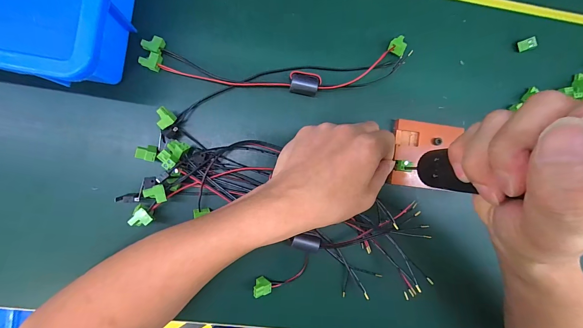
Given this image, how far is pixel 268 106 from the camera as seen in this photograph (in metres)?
0.297

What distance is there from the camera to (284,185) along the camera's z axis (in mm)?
232

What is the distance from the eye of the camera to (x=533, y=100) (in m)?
0.147

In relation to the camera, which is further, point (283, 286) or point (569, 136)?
point (283, 286)

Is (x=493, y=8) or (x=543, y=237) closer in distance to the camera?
(x=543, y=237)

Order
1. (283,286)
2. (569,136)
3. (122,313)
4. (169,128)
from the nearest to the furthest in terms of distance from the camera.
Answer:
(569,136), (122,313), (169,128), (283,286)

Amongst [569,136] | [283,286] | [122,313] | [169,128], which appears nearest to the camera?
[569,136]

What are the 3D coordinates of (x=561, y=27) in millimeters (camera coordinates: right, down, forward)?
(307, -156, 313)

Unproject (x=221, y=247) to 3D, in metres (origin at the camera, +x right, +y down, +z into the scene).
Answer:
(-0.056, 0.067, 0.220)

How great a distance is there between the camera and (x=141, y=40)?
0.904ft

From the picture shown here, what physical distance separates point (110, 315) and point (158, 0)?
290 mm

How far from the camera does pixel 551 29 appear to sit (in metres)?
0.312

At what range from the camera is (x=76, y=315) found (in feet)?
0.665

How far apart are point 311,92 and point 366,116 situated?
7.0 centimetres

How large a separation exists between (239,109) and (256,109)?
0.058 feet

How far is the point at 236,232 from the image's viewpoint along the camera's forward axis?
22.0cm

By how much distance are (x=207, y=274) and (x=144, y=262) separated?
0.165 feet

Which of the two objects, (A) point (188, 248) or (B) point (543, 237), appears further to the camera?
(A) point (188, 248)

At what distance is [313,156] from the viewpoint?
0.240 meters

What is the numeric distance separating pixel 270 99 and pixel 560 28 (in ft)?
1.121

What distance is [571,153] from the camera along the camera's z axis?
0.114 meters

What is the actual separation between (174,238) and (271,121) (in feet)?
0.489

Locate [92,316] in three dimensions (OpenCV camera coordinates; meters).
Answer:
(-0.147, 0.112, 0.203)
